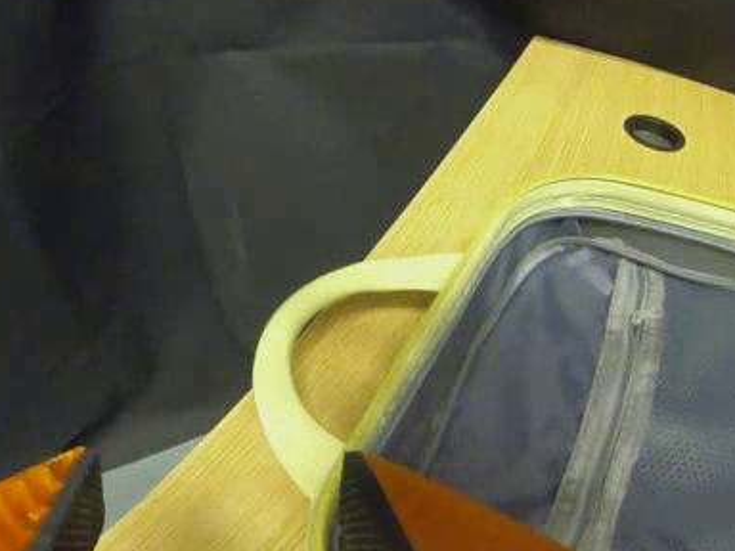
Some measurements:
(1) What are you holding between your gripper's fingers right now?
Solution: Nothing, the fingers are apart
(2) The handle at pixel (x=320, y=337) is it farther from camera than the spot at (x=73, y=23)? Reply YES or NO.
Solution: NO
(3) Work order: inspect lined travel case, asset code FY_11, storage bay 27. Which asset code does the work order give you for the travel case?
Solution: The asset code is FY_11.
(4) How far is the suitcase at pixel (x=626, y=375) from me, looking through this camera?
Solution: about 28.3 cm
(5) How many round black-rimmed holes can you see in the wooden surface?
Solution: There is one round black-rimmed hole.
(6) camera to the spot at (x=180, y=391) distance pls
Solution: about 90.2 cm
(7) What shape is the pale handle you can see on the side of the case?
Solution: A curved C-shaped loop
